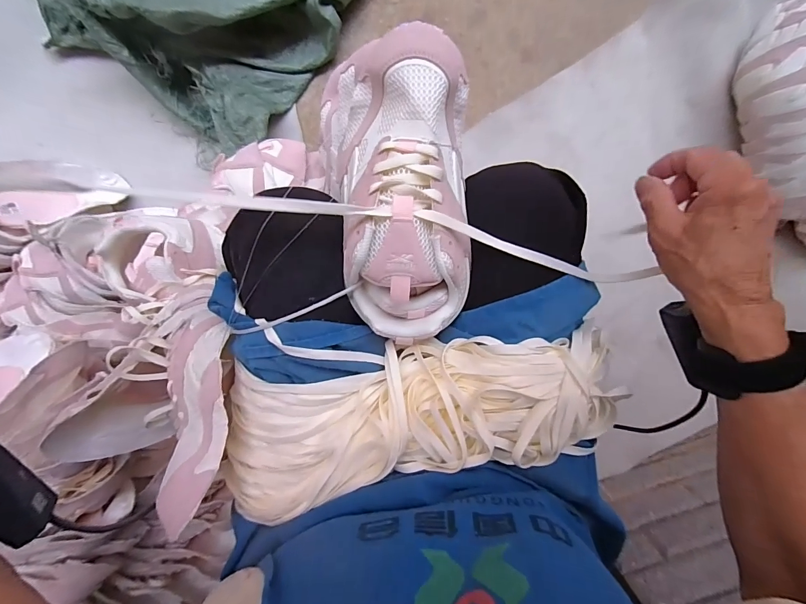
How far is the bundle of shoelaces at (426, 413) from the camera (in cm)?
32.8
